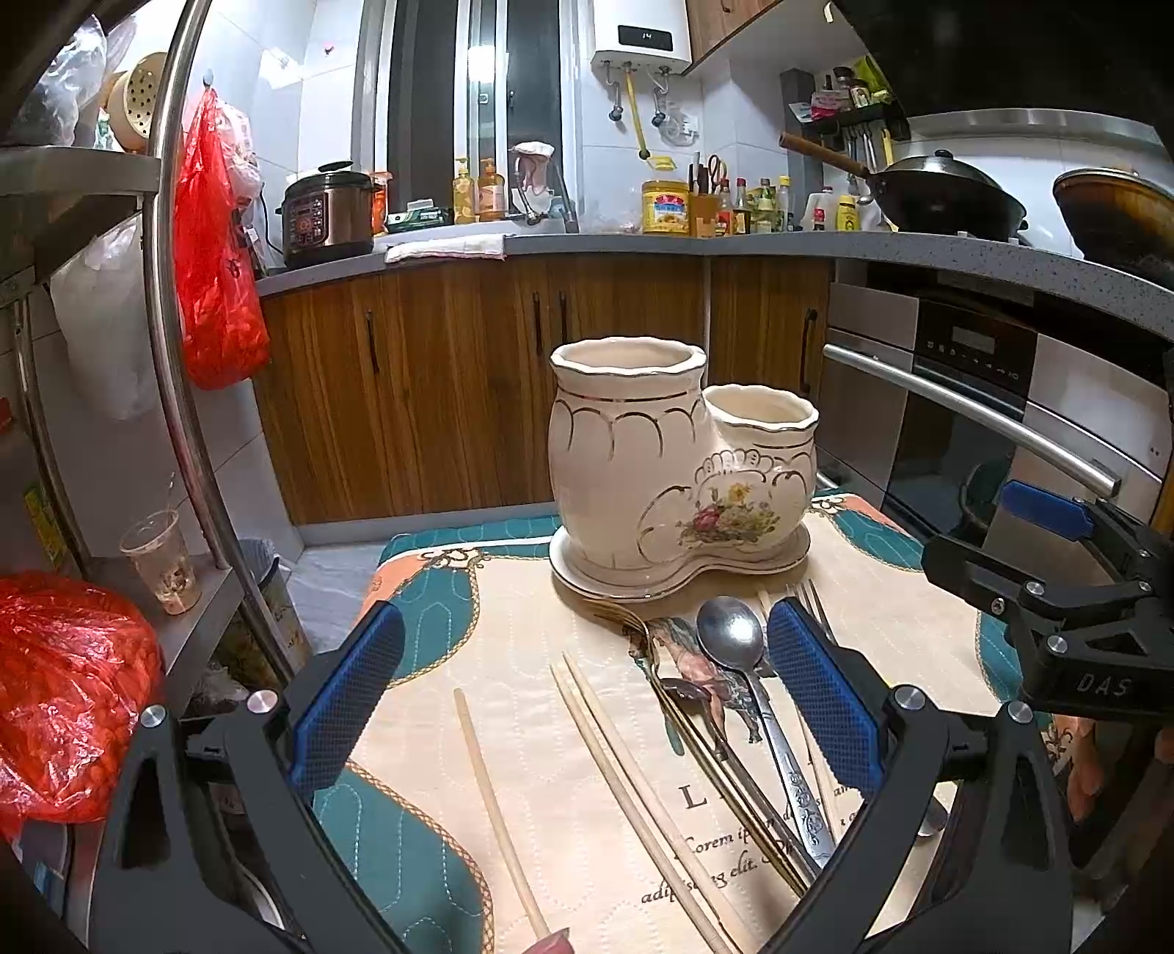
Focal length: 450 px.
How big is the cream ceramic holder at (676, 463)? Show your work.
True size ≈ 14.6 cm
Edge pixels: (677, 590), (686, 343)
Apparent size = √((686 - 677)² + (590 - 343)²) = 247 px
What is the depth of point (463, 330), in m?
0.999
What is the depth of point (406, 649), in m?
0.238
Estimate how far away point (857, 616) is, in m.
0.249
